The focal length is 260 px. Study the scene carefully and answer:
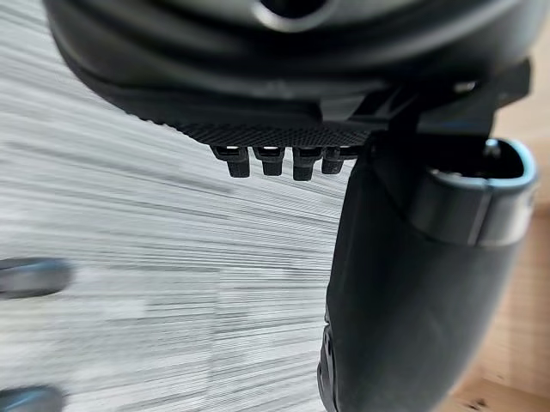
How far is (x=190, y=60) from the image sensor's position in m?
0.043

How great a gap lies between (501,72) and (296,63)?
0.036 metres

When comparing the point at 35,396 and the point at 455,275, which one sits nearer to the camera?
the point at 455,275

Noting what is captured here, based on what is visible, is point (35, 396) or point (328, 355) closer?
point (328, 355)

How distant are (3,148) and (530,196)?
0.658 m

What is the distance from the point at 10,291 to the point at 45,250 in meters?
0.080

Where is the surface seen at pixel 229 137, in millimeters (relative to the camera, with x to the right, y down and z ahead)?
(-16, -22, 72)

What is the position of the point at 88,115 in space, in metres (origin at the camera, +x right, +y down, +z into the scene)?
(-0.389, -0.201, 0.503)

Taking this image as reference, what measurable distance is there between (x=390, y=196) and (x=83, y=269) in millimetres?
607

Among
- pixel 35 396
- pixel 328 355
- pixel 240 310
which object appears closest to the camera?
pixel 328 355

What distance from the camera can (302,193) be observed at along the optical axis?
825 mm

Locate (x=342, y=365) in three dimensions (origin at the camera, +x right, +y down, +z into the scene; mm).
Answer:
(13, 36, 62)

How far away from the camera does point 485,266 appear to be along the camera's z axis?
0.144 feet

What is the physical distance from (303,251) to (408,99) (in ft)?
2.559

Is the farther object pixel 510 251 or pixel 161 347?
pixel 161 347

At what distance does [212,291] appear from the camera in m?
0.635

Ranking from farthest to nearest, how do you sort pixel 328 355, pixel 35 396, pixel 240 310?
1. pixel 240 310
2. pixel 35 396
3. pixel 328 355

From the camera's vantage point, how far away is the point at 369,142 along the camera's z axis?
48mm

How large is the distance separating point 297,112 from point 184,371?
691 millimetres

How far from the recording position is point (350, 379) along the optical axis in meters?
0.062

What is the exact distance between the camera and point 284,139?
0.067m

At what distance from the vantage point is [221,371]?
25.12 inches

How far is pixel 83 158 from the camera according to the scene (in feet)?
1.630
